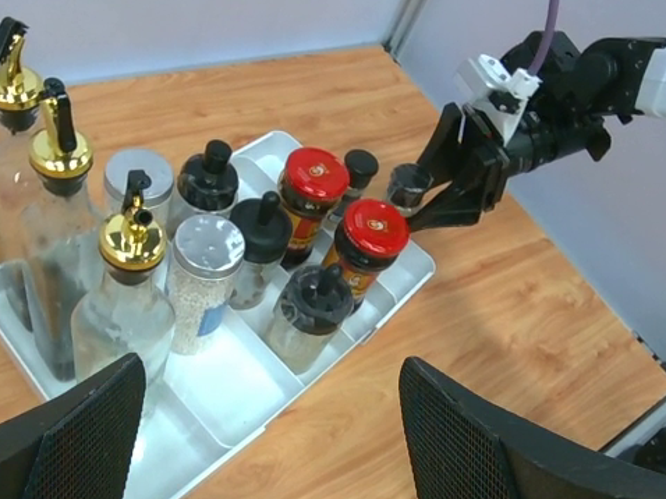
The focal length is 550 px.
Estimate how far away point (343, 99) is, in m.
0.843
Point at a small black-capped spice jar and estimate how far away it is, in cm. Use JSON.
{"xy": [360, 162], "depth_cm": 60.8}
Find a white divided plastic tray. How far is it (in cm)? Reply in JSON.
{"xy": [208, 413], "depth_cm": 51.7}
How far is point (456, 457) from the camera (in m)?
0.105
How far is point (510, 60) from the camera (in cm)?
54.4
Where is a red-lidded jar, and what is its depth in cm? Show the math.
Location: (372, 230)
Endpoints: (337, 227), (387, 267)
Apparent size = sqrt((387 - 337)^2 + (267 - 227)^2) = 64 px
Actual size ≈ 6.1 cm
Distance = focal length * actual size / apparent size = 550 * 6.1 / 64 = 52.4 cm
